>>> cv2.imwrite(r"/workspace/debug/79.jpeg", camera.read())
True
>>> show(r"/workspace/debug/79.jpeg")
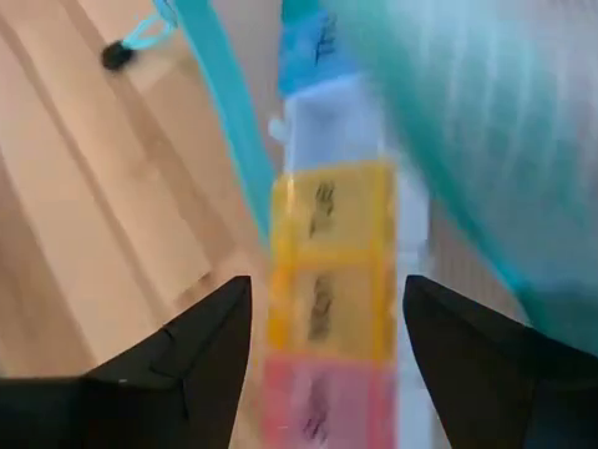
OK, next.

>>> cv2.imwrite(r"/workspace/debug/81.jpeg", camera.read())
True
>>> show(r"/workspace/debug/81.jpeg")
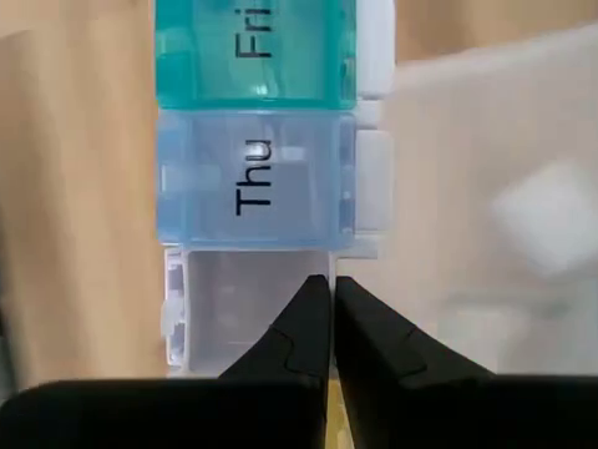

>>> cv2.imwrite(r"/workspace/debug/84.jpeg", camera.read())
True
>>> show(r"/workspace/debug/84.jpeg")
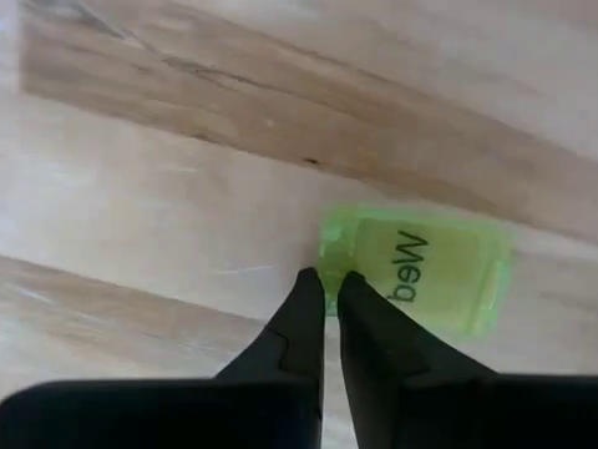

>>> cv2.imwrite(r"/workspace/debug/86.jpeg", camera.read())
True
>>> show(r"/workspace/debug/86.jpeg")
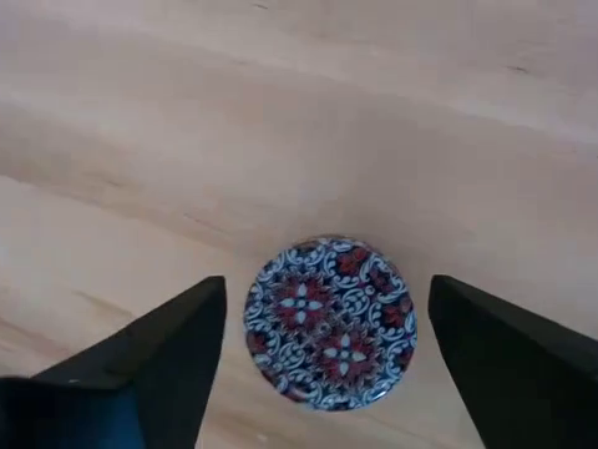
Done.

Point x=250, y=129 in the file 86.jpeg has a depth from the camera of 19 cm.
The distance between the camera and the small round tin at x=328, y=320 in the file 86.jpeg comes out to 14 cm.
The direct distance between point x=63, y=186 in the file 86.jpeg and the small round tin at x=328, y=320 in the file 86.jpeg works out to 15 cm.
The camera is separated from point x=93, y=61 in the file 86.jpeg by 20 cm.
